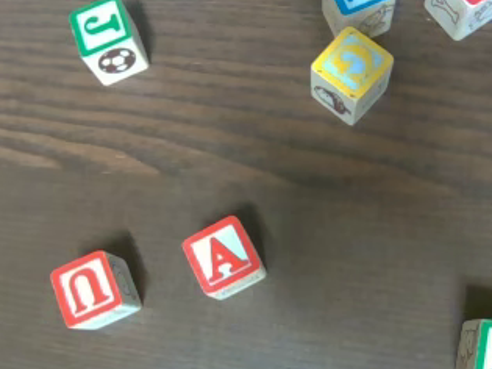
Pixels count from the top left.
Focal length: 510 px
The true width of the yellow block at (x=353, y=61) is 1.1 inches.
Edge to edge, the cube at (x=106, y=35) spans 1.3 inches.
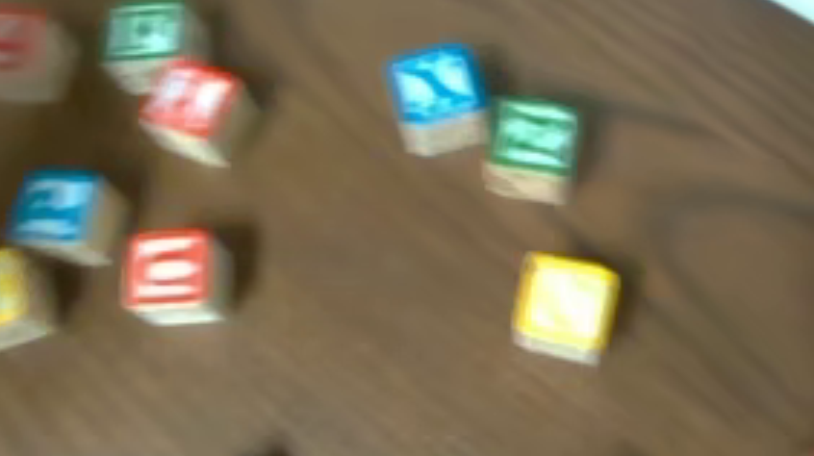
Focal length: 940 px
The true width of the block at (x=567, y=284) is 1.4 inches.
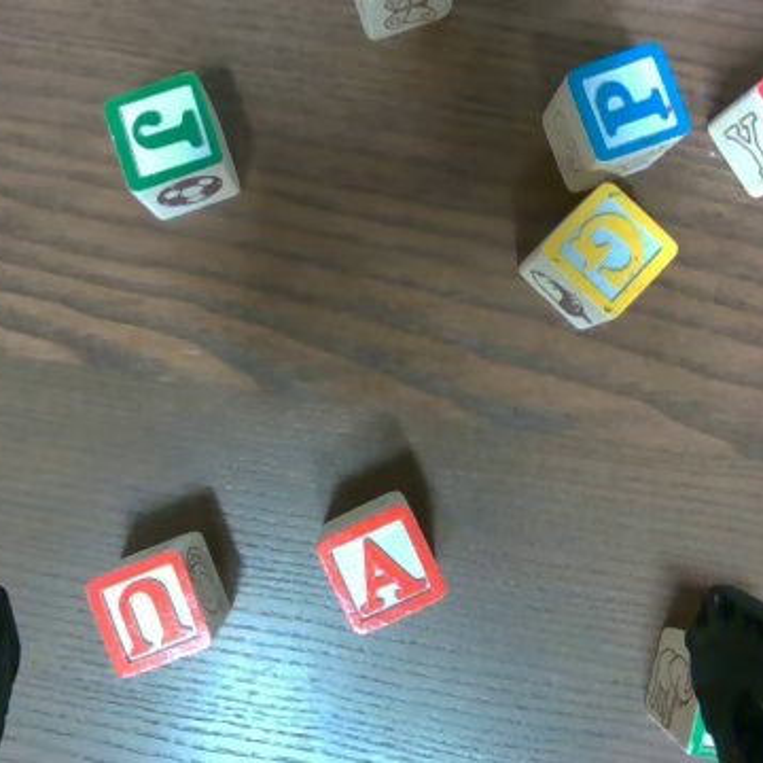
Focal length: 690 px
The true width of the wooden cube at (x=160, y=600) is 1.4 inches.
